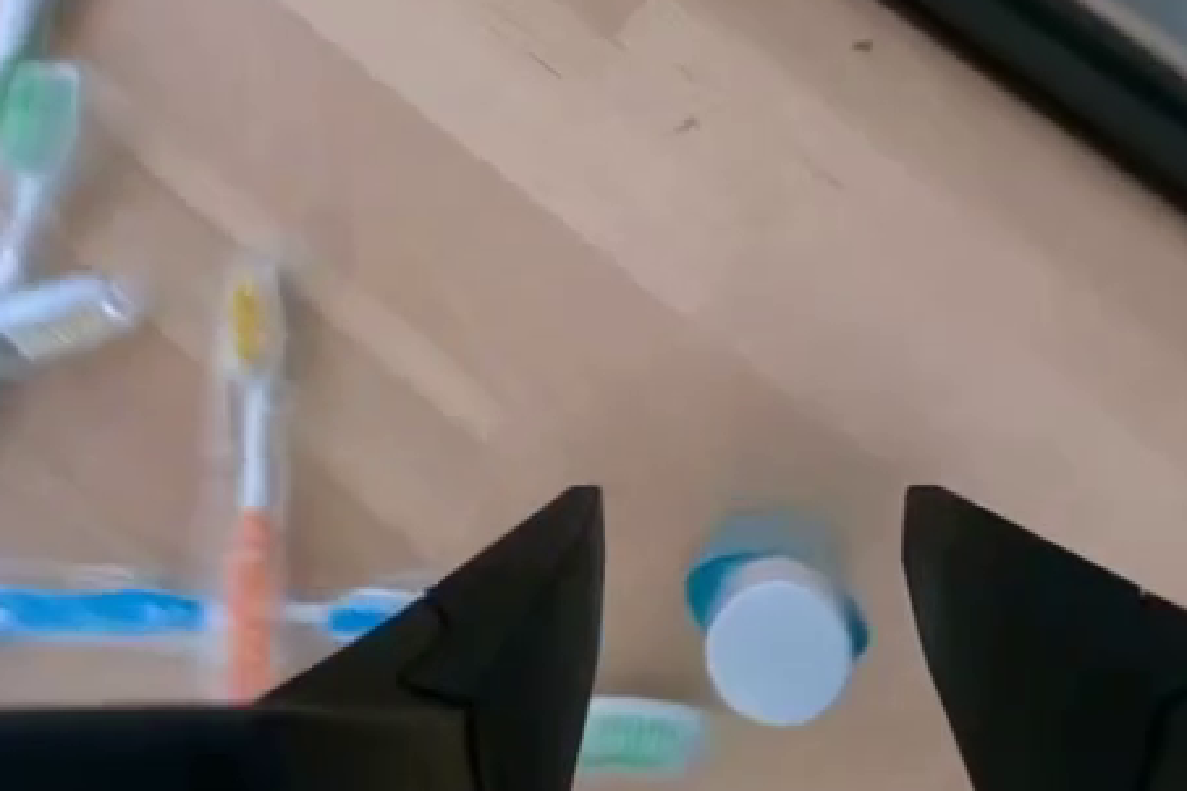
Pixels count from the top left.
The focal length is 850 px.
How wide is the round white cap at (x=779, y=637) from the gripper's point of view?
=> 0.022 m.
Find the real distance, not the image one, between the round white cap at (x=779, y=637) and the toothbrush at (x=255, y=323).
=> 0.176 m.
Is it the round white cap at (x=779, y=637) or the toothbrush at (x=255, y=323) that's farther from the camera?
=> The toothbrush.
